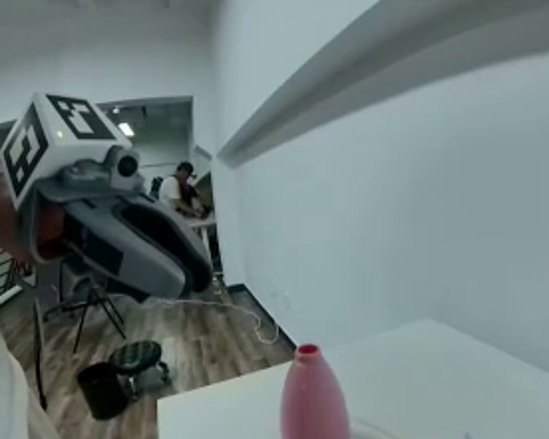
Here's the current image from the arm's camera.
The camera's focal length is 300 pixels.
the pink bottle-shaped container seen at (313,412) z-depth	26cm
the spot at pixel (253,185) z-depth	251cm
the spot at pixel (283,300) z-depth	205cm
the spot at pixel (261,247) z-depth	246cm
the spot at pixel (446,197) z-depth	64cm
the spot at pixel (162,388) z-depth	172cm
